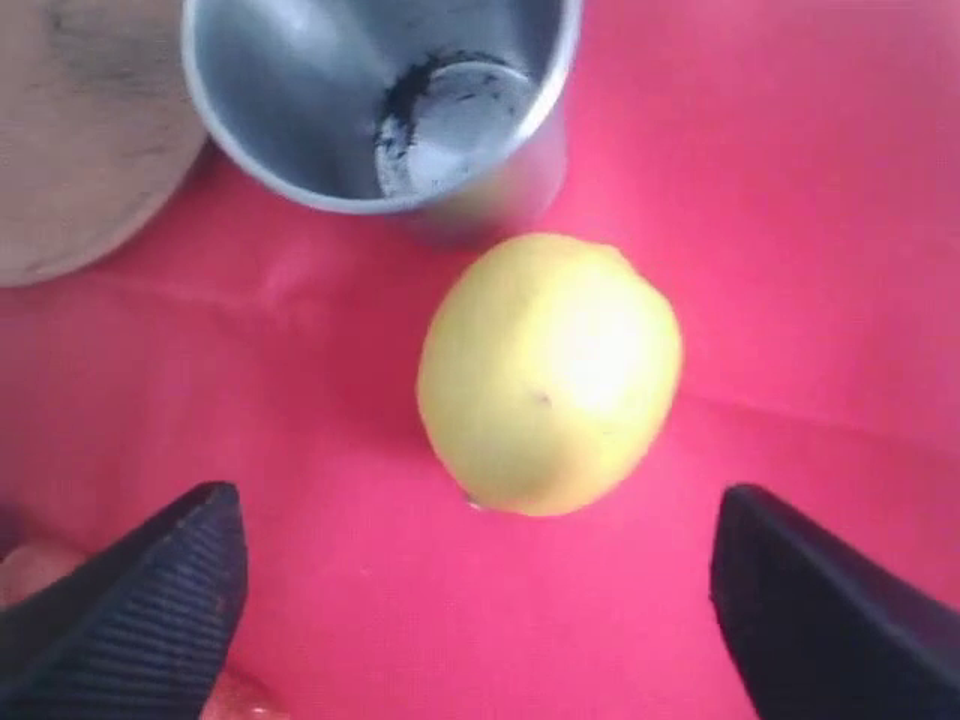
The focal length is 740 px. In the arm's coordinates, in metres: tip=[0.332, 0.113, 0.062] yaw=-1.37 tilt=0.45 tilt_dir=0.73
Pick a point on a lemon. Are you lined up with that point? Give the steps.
Lemon: at (548, 368)
Going straight down, the gripper lands at: (520, 497)
Gap right in the picture ≈ 0.007 m
Gap up in the picture ≈ 0.027 m
Picture right, in the arm's axes = (cos(yaw), sin(yaw)) = (cos(-1.37), sin(-1.37)) = (0.199, -0.980)
Picture up, in the arm's axes = (-sin(yaw), cos(yaw)) = (0.980, 0.199)
Move = gap right × picture right + gap up × picture up = 0.007 × (0.199, -0.980) + 0.027 × (0.980, 0.199) = (0.028, -0.001) m
Target = tip + move = (0.332, 0.113) + (0.028, -0.001) = (0.360, 0.112) m
Length of the move = √(0.028² + (-0.001)²) = 0.028 m
Lined up (within 0.02 m)? 0.028 ≥ 0.02, so no
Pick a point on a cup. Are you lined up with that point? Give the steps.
Cup: at (392, 90)
Going straight down, the gripper lands at: (520, 497)
Gap right in the picture ≈ -0.048 m
Gap up in the picture ≈ 0.106 m
Picture right, in the arm's axes = (cos(yaw), sin(yaw)) = (cos(-1.37), sin(-1.37)) = (0.199, -0.980)
Picture up, in the arm's axes = (-sin(yaw), cos(yaw)) = (0.980, 0.199)
Move = gap right × picture right + gap up × picture up = -0.048 × (0.199, -0.980) + 0.106 × (0.980, 0.199) = (0.094, 0.068) m
Target = tip + move = (0.332, 0.113) + (0.094, 0.068) = (0.426, 0.181) m
Length of the move = √(0.094² + 0.068²) = 0.116 m
Lined up (within 0.02 m)? 0.116 ≥ 0.02, so no
